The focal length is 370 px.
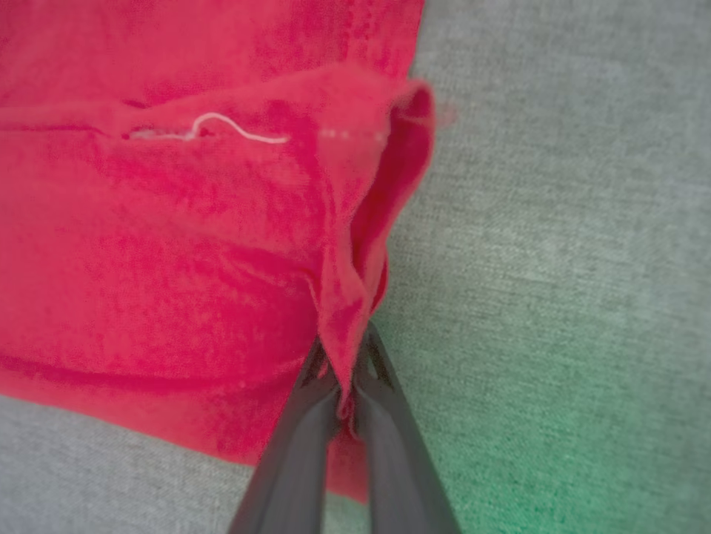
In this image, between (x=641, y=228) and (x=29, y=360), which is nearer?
(x=641, y=228)

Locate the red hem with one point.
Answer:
[344, 334]

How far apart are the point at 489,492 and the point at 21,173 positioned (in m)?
0.156

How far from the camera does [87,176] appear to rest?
0.327 feet

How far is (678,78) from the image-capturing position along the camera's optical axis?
85 mm

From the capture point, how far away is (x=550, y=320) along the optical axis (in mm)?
88

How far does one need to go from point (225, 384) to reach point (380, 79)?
0.289 feet

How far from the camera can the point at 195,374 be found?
0.100 metres

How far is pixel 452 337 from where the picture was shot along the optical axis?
0.299 ft

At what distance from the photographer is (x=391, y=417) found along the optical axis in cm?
6.7

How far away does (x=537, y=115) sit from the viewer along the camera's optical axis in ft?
0.292

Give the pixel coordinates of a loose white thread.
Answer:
[243,133]

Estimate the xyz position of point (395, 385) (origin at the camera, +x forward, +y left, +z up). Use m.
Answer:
(0.075, -0.008, -0.024)

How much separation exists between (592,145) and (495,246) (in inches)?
1.27

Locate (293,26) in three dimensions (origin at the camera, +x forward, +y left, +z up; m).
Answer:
(0.094, 0.016, 0.062)

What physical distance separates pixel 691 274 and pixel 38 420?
0.185 metres

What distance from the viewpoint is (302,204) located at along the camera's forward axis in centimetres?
9.1
